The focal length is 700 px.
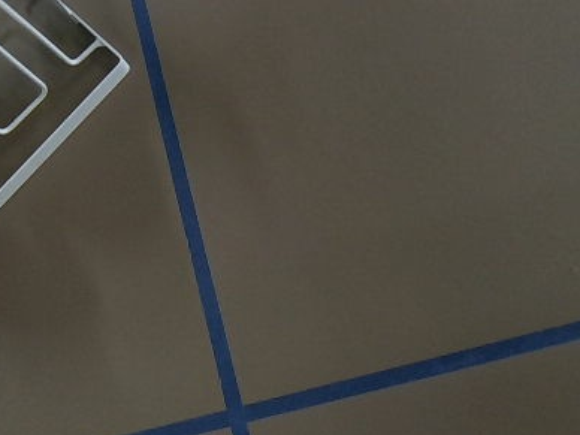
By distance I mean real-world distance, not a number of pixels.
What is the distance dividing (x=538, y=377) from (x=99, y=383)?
10.03 inches

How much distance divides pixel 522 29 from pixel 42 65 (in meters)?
0.309

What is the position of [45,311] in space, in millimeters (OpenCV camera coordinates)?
(-155, 60, 431)

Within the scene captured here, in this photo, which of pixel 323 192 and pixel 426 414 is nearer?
pixel 426 414

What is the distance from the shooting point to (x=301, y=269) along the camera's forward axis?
41.7 cm

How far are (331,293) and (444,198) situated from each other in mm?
87

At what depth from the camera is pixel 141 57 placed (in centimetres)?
46.0

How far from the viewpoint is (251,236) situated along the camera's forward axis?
0.425 meters

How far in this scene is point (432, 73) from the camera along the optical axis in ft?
1.420

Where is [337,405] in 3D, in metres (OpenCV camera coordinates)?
(0.027, 0.108, 0.398)

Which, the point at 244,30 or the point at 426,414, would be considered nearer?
the point at 426,414

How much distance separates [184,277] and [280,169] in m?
0.089

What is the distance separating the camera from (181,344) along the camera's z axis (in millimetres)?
416

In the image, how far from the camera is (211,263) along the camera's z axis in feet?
1.392

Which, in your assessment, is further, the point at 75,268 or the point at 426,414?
the point at 75,268

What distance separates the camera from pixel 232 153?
1.437 feet

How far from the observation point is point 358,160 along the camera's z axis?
427mm

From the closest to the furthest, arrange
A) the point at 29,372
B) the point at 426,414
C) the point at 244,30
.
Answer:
the point at 426,414 < the point at 29,372 < the point at 244,30

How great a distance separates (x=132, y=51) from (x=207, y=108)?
6.8cm

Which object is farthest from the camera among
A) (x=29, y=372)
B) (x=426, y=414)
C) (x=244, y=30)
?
(x=244, y=30)

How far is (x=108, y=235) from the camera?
0.437m

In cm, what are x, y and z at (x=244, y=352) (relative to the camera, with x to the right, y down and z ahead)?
(-2.7, 8.0, 41.1)

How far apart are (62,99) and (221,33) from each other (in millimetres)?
115
